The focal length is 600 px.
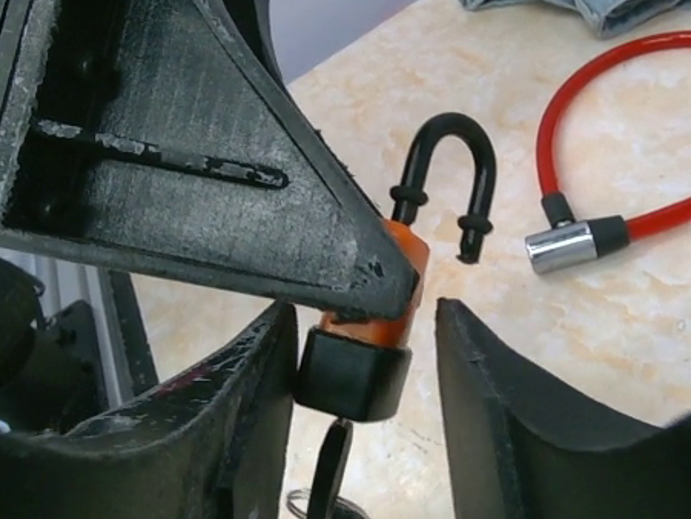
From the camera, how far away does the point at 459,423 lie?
103mm

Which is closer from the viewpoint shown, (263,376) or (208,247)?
(263,376)

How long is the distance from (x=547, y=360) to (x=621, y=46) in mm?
284

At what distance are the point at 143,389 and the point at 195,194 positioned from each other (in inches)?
14.97

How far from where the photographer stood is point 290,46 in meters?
0.71

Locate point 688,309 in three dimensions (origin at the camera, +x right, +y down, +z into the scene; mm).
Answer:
(192, 28, 324)

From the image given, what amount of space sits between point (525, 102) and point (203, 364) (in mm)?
448

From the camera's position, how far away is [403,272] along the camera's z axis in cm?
12.1

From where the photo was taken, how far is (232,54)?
0.12m

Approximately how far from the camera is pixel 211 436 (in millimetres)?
73

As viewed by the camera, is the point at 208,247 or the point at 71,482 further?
the point at 208,247

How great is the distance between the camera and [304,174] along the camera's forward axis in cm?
12.3

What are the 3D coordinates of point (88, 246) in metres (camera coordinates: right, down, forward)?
(-0.049, -0.003, 0.117)

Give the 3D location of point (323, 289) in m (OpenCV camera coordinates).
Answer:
(-0.004, 0.006, 0.121)

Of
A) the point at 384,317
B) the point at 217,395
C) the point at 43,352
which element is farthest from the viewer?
the point at 43,352

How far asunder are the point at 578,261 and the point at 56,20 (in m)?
0.32

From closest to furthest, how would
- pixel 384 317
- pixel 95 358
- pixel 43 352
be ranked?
pixel 384 317 → pixel 43 352 → pixel 95 358

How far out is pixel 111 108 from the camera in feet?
0.41

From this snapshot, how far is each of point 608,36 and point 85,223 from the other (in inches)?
19.55

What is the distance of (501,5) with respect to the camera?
0.59m

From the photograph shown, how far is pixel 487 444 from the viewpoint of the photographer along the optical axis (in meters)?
0.08

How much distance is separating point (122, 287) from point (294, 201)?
478mm

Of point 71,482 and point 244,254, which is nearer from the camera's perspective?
point 71,482
